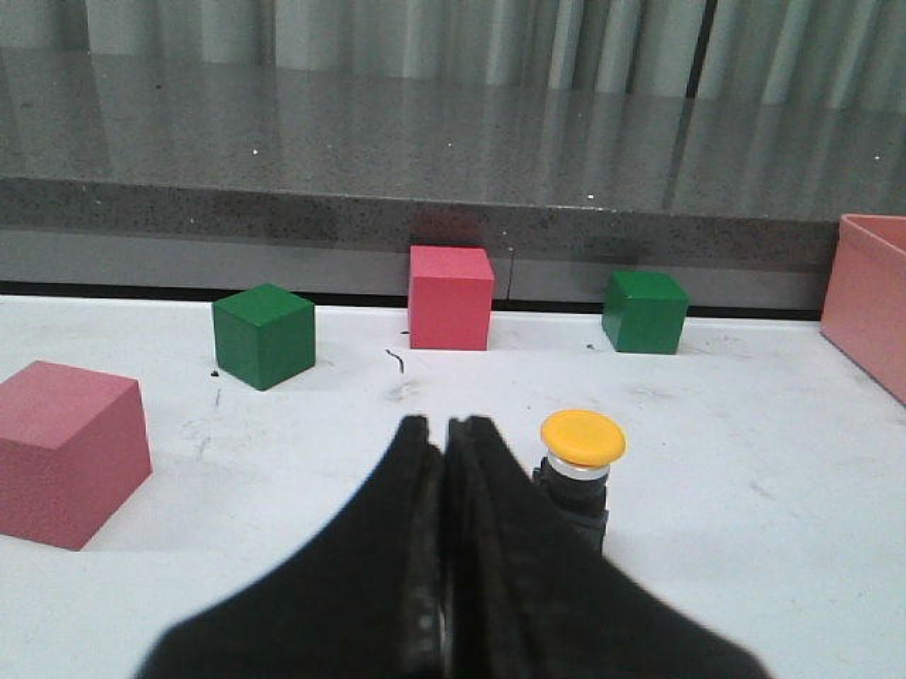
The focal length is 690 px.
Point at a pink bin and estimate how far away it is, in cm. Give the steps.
Position in the image: (864, 318)
Edge pixels: (863, 215), (863, 368)
Size in the image = 368 − 215 = 153 px
True size ≈ 12.6 cm
Depth = focal length × true size ÷ size in the image = 690 × 12.6 ÷ 153 = 56.8 cm
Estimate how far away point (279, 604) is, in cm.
6.4
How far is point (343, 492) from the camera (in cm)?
37.5
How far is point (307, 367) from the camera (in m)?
0.483
